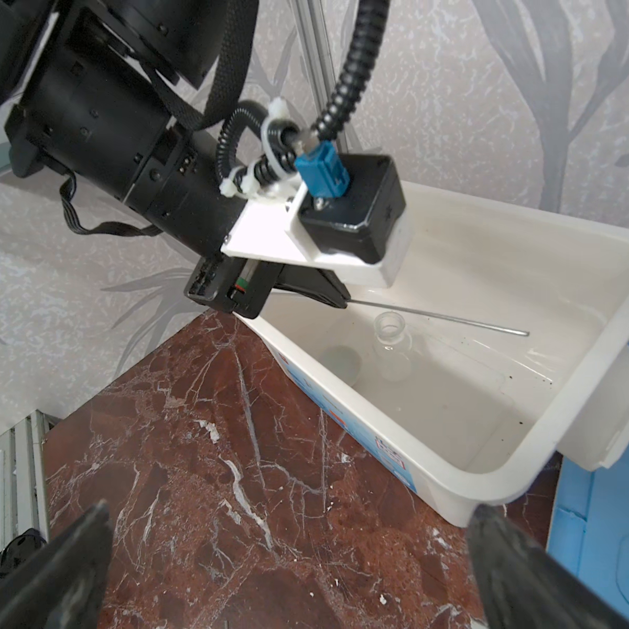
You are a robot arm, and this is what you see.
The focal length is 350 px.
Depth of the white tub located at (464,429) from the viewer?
~37.9 cm
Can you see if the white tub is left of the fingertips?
no
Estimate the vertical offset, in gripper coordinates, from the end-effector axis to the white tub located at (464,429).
18.3 cm down
